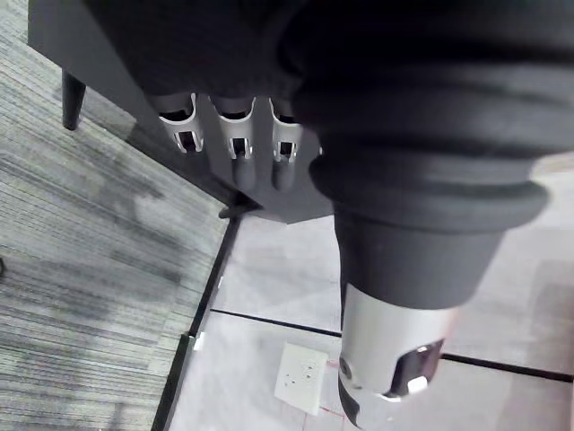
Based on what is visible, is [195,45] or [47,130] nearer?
[195,45]

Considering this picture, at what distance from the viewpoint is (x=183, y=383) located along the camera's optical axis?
630 mm

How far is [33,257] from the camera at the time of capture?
508 millimetres

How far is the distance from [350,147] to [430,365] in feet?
0.179

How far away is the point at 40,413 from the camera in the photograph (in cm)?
48.8

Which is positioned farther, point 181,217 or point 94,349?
point 181,217

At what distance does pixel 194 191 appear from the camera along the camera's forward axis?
755 mm

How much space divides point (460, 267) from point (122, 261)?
0.704 m

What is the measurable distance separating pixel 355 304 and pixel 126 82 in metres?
0.413

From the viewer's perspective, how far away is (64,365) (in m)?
0.521

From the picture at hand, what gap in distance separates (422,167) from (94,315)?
0.709 meters

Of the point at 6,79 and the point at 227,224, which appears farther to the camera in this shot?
the point at 227,224

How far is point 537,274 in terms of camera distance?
0.272 m

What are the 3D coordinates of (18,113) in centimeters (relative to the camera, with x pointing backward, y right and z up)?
(-51.3, -52.9, 20.9)

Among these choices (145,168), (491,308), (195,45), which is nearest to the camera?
(195,45)

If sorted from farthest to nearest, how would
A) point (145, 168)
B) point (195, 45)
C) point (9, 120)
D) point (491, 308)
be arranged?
point (145, 168)
point (9, 120)
point (491, 308)
point (195, 45)

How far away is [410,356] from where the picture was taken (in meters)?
0.062

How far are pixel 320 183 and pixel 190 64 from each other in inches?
1.80

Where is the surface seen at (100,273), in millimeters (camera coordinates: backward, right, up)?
(-581, -414, -108)

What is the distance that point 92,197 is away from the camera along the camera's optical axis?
1.920ft

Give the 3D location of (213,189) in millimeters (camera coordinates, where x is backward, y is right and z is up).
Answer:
(-787, -236, 99)

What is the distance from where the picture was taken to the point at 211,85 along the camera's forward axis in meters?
0.077

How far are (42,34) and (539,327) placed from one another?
2.001 feet
